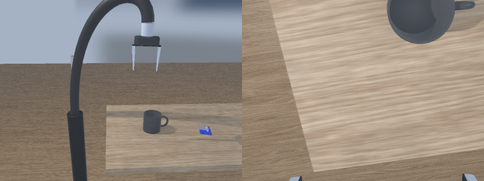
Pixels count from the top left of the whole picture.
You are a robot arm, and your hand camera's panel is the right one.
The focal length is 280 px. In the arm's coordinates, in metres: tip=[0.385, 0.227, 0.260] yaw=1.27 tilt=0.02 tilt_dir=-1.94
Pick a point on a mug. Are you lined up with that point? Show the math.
Mug: at (422, 9)
Going straight down, the gripper lands at: (383, 56)
Error right in the image ~ 0.064 m
Error up in the image ~ 0.077 m
Image right, in the arm's axes = (cos(yaw), sin(yaw)) = (cos(1.27), sin(1.27)) = (0.296, 0.955)
Image up, in the arm's axes = (-sin(yaw), cos(yaw)) = (-0.955, 0.296)
Move = error right * image right + error up * image up = 0.064 * (0.296, 0.955) + 0.077 * (-0.955, 0.296) = (-0.055, 0.084) m
Goal = tip + move = (0.385, 0.227) + (-0.055, 0.084) = (0.330, 0.311) m
Length of the move = sqrt((-0.055)**2 + 0.084**2) = 0.100 m
Lined up (within 0.02 m)? 0.100 >= 0.02, so no
